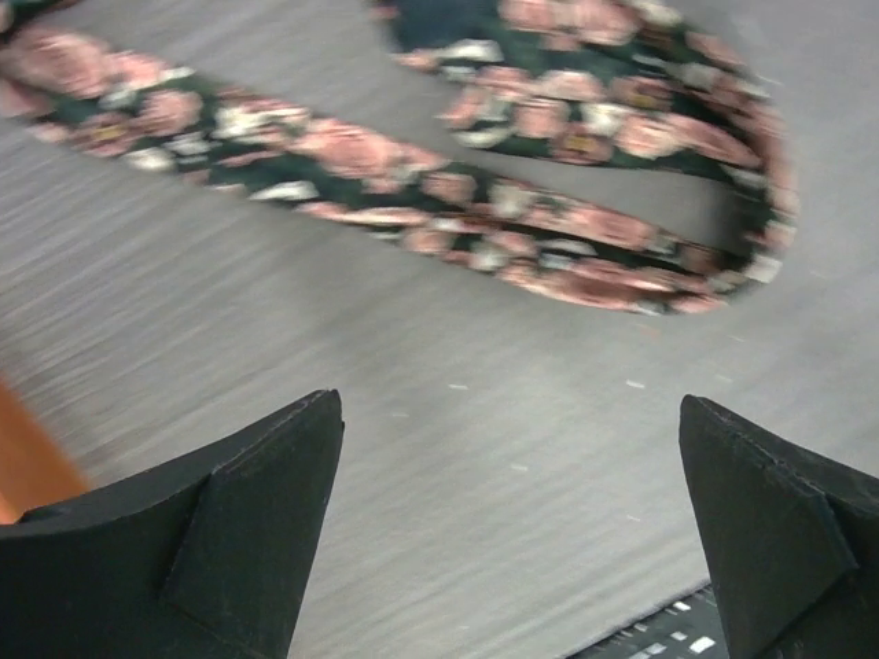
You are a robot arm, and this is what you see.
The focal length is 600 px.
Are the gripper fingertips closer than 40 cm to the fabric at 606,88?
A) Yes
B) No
A
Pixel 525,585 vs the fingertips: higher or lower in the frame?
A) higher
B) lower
B
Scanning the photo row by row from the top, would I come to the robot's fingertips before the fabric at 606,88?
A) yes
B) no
B
